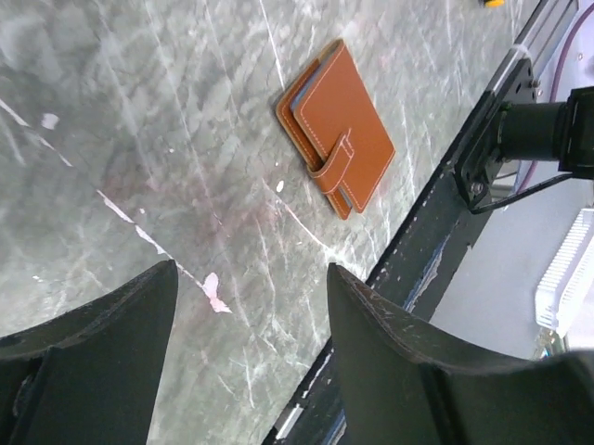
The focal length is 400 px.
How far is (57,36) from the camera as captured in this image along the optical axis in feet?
0.56

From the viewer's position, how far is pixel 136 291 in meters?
0.11

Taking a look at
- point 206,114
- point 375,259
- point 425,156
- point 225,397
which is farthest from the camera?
point 425,156

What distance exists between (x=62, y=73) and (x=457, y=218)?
40.1cm

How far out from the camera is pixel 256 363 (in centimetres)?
28.3

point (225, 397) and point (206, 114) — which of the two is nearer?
point (206, 114)

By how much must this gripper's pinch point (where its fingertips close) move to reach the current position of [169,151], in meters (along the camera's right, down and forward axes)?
(-0.053, -0.057, 0.066)

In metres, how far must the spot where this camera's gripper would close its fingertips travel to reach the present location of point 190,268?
0.10

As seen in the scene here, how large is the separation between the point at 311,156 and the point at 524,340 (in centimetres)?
62.3

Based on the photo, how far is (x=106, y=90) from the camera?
7.35 inches

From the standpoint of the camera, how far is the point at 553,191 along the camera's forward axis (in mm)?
675

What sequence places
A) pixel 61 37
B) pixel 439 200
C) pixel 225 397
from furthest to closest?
pixel 439 200 → pixel 225 397 → pixel 61 37

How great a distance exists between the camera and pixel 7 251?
0.17 meters

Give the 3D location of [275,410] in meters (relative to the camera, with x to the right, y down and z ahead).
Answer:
(-0.017, 0.144, 0.305)

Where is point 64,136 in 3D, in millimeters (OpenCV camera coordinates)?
(-108, -40, 178)

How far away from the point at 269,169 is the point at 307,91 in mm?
55

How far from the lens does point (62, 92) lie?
0.571 feet

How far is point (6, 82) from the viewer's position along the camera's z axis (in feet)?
0.52

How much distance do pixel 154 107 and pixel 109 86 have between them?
0.94 inches

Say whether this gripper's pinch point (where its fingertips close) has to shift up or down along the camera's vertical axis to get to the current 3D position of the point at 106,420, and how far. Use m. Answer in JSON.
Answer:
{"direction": "down", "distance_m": 0.024}

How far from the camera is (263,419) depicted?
0.30 m

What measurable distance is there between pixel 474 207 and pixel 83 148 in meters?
0.41

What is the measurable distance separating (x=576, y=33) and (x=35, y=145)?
0.74 metres

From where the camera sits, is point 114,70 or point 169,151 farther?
point 169,151

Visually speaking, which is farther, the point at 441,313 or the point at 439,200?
the point at 441,313

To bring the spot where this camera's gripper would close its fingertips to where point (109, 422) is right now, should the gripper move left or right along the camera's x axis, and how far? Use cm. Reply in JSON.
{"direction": "left", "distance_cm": 2.4}

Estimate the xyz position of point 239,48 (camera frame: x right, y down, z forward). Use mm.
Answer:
(-34, -103, 235)
